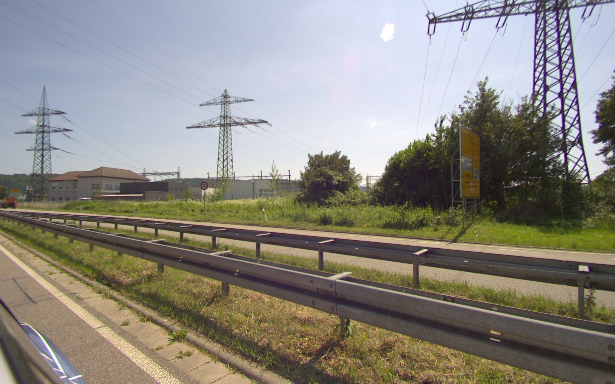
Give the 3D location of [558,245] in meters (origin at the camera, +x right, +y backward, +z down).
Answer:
(9.53, -11.91, 1.97)

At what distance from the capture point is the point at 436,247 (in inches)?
454

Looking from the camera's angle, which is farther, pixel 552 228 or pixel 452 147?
pixel 452 147

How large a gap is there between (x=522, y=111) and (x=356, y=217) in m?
13.1

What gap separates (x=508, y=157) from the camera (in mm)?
20879

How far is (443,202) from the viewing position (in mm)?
24623

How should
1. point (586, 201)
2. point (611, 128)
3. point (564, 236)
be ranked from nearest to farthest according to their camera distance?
point (564, 236) → point (586, 201) → point (611, 128)

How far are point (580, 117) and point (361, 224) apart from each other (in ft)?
64.7

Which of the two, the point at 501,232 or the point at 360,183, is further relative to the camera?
the point at 360,183

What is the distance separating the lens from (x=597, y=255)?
10.4m

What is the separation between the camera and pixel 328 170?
34.2 meters

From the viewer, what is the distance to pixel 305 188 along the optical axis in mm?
33972

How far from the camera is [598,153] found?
23414 mm

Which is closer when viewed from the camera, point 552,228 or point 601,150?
point 552,228

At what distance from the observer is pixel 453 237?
46.3 ft

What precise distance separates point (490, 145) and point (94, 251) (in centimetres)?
2134

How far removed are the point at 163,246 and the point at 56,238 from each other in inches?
177

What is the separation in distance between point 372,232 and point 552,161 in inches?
485

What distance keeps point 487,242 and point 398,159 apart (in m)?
14.3

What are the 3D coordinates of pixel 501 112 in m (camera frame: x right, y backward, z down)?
(12.87, -20.66, -4.95)

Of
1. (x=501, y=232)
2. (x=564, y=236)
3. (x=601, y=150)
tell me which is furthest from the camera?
(x=601, y=150)

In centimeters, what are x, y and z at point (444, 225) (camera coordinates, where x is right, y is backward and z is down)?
(720, -1628, 172)

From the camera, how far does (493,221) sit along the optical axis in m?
16.5
